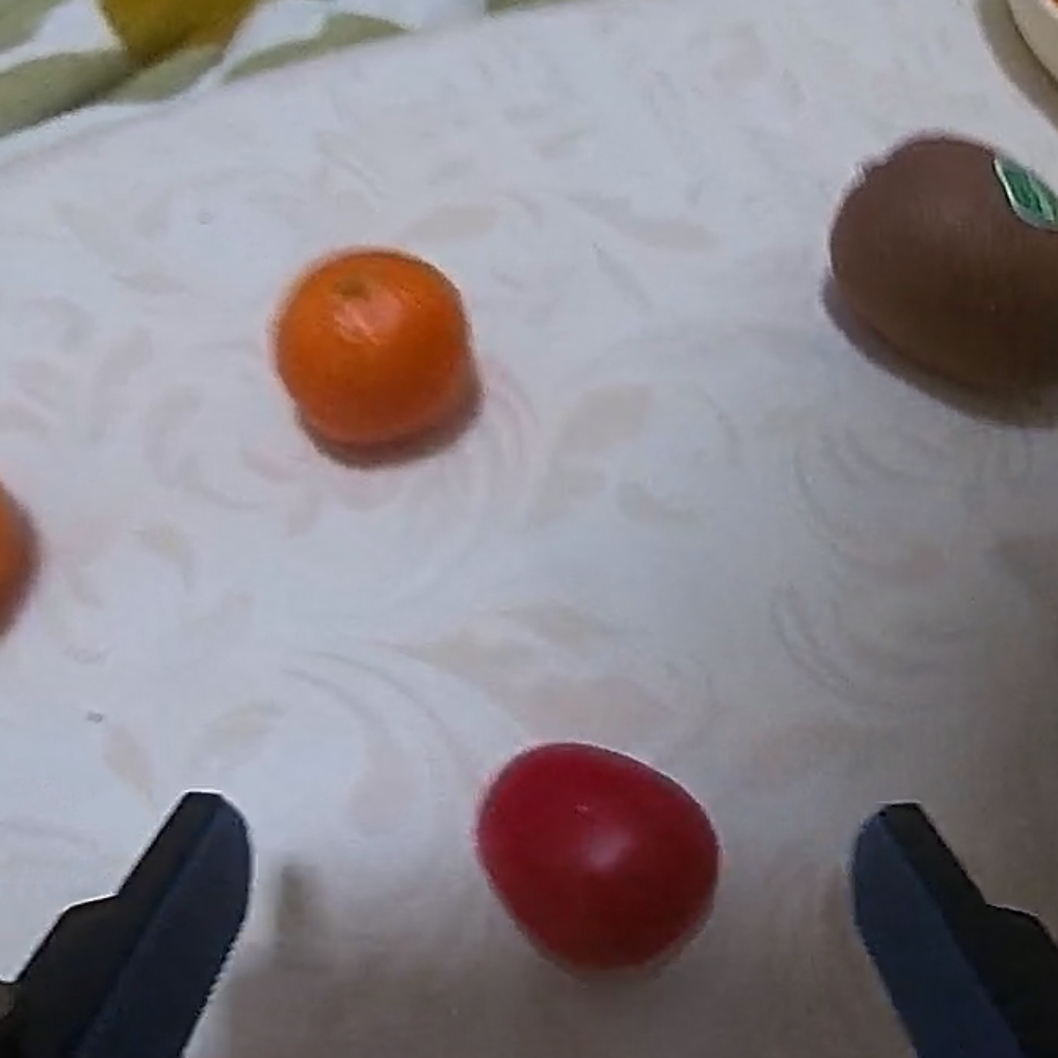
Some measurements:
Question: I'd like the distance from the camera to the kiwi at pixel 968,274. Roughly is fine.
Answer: about 7 inches

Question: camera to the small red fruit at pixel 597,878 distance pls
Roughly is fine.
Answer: about 5 inches

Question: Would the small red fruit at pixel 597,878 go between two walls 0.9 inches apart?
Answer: no

